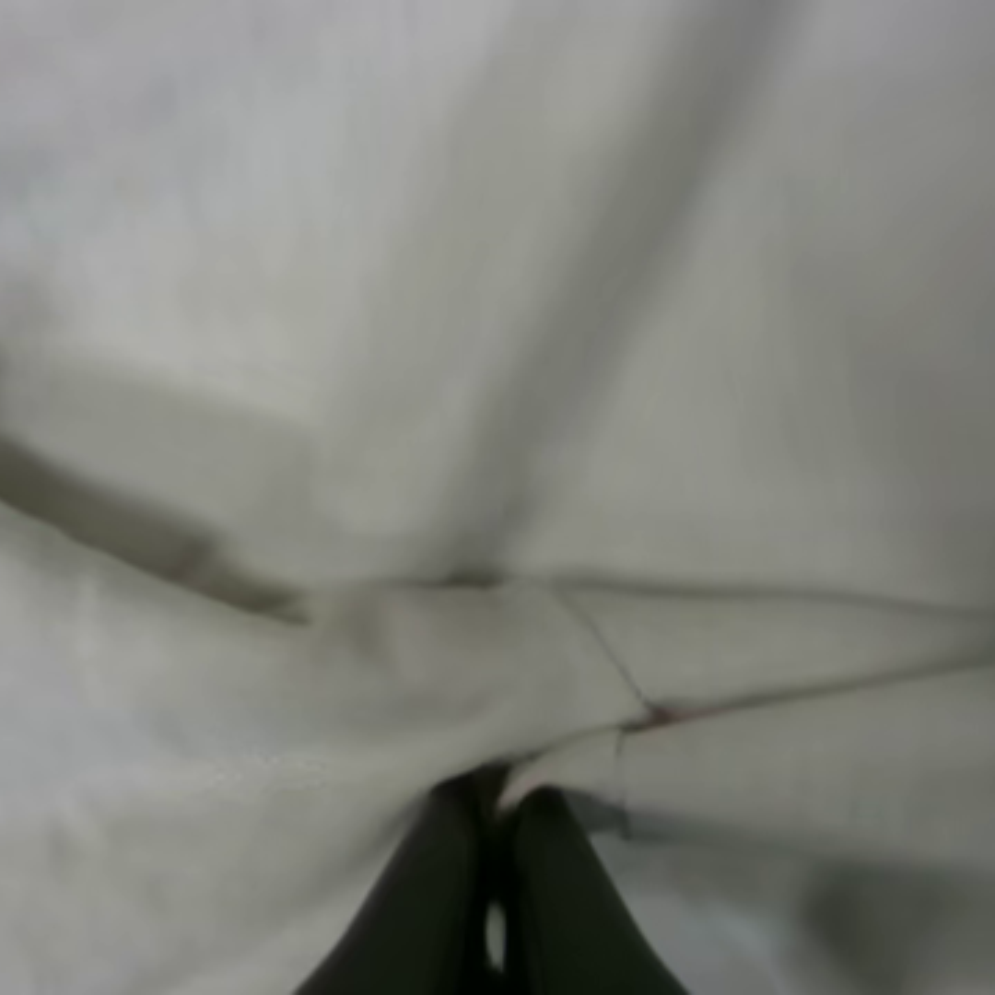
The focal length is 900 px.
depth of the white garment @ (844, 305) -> It's roughly 3.9 inches from the lens.
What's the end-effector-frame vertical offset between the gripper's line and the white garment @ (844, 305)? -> 1.9 inches up relative to the gripper axis.
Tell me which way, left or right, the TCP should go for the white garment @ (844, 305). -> Right, judging by the image.
